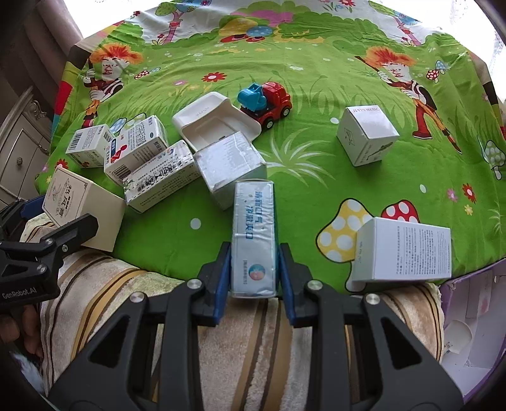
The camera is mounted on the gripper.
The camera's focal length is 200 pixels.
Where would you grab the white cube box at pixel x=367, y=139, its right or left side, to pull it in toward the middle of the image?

left

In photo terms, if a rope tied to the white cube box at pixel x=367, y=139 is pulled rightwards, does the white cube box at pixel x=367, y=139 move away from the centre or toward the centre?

away from the centre

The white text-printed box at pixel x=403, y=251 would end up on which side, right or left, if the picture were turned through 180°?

left

